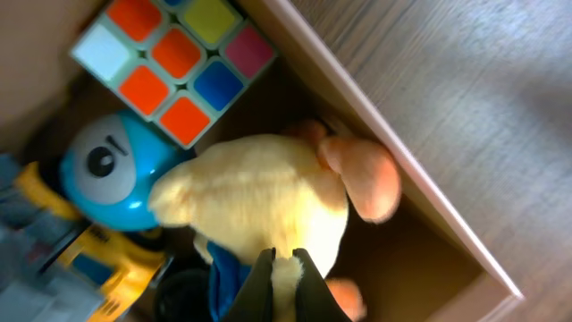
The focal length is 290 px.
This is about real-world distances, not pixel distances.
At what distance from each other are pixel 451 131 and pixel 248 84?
0.491 feet

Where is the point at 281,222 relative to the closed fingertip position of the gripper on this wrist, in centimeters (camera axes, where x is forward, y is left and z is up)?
(1.3, 0.1, 1.1)

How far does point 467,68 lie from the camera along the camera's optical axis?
18.7cm

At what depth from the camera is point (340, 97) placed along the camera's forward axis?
0.09m

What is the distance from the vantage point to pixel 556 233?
23.1cm

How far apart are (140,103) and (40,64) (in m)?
0.05

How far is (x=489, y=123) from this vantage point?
0.20m

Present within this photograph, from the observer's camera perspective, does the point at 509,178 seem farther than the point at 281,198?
Yes

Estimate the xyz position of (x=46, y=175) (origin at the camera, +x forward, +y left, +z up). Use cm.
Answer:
(13.3, 11.2, -0.6)

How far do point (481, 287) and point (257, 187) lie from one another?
0.313 feet

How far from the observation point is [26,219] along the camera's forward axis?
0.391ft

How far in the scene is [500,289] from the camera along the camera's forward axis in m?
0.11

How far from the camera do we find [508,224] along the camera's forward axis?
22.3 cm

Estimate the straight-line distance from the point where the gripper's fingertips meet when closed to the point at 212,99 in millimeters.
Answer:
71

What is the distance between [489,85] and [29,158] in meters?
0.29

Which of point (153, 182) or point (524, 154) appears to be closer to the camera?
point (153, 182)

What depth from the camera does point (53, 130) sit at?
16.5 cm

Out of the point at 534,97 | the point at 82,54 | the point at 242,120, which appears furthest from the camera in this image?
the point at 534,97

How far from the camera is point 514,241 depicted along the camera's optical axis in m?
0.23

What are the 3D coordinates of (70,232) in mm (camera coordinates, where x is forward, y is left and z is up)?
(128, 97, -31)

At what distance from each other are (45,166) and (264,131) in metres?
0.11

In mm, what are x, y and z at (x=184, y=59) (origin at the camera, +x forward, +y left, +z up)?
(114, 41, 41)

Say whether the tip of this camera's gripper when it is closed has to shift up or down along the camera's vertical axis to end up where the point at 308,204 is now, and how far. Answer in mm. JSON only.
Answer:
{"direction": "up", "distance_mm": 18}

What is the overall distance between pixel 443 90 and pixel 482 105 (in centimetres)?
3.1

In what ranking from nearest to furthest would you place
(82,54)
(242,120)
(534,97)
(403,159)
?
(403,159), (82,54), (242,120), (534,97)

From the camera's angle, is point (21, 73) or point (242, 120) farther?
point (242, 120)

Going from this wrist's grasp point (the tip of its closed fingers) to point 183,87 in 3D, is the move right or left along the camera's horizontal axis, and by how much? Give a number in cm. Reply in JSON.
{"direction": "left", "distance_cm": 4.1}
